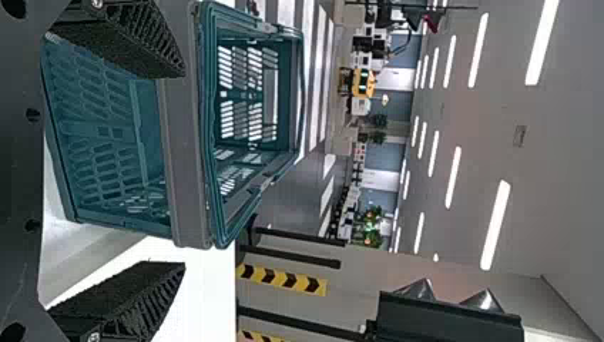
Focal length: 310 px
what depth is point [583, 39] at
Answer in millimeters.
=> 2701 mm
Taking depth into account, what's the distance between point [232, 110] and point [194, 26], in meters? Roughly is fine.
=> 0.32 m
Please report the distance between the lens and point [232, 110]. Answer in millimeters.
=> 530 mm
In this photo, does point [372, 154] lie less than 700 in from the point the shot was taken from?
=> yep
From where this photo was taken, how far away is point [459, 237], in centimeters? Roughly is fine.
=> 523 cm
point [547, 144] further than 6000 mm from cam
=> nope
